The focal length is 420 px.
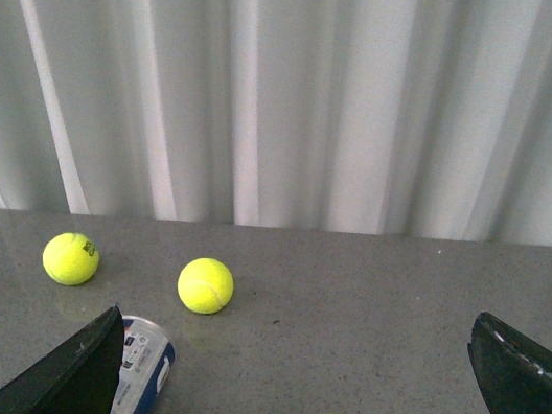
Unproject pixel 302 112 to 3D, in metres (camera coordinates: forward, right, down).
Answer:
(0.645, 0.040, -0.144)

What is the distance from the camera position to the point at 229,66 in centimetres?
61.3

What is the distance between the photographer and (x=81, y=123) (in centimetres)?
64.0

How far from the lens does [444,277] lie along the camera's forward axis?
0.609 m

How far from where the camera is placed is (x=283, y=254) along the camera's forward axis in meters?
0.640

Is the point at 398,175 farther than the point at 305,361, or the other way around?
the point at 398,175

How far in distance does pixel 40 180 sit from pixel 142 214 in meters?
0.190

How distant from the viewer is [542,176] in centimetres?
67.9

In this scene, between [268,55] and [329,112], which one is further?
[329,112]

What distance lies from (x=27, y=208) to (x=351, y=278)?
1.919 ft

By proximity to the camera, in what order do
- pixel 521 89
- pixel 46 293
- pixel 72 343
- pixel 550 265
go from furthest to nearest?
pixel 550 265 > pixel 521 89 > pixel 46 293 > pixel 72 343

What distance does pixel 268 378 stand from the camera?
0.426 metres

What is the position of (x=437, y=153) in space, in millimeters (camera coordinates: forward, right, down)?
(674, 255, -85)

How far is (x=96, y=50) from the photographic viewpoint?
1.995 feet

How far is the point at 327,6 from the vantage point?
573 mm

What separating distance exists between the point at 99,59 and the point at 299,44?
295mm

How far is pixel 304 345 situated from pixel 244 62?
15.24 inches

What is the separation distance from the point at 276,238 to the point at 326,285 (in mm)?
140

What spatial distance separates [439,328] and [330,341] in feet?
0.458

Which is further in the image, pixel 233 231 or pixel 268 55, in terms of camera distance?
pixel 233 231

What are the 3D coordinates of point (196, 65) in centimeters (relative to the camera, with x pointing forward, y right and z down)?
(61.4, -11.7, -20.7)

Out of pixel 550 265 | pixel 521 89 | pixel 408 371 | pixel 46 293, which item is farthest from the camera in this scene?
pixel 550 265

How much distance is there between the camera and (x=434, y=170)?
687 millimetres
